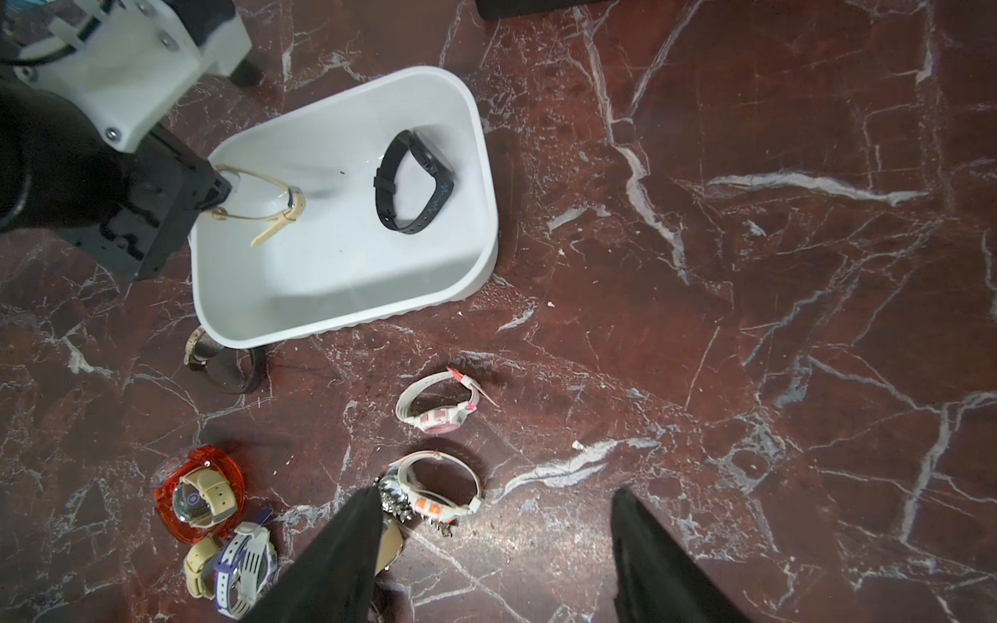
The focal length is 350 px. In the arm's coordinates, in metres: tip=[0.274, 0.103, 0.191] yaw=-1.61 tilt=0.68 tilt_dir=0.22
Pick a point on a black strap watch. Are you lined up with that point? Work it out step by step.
Black strap watch: at (406, 144)
Going straight down, the gripper lands at: (539, 425)
Offset right in the picture ≈ -0.102 m
Offset up in the picture ≈ 0.212 m
Picture right, in the arm's axes = (cos(yaw), sin(yaw)) = (cos(-1.61), sin(-1.61)) = (-0.039, -0.999)
Picture up, in the arm's axes = (-sin(yaw), cos(yaw)) = (0.999, -0.039)
Move = offset right * picture right + offset up * picture up = -0.102 * (-0.039, -0.999) + 0.212 * (0.999, -0.039) = (0.216, 0.094) m
Goal = tip + move = (0.274, 0.103) + (0.216, 0.094) = (0.490, 0.197) m
Length of the move = sqrt(0.216^2 + 0.094^2) = 0.236 m
Lined up (within 0.02 m)? 0.236 >= 0.02, so no
